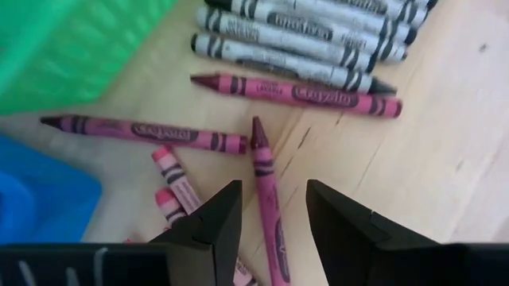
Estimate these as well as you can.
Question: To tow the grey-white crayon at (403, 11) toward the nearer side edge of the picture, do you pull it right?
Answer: yes

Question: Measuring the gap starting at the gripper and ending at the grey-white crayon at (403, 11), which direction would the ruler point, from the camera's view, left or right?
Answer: right

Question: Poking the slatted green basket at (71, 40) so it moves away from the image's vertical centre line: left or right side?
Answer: right

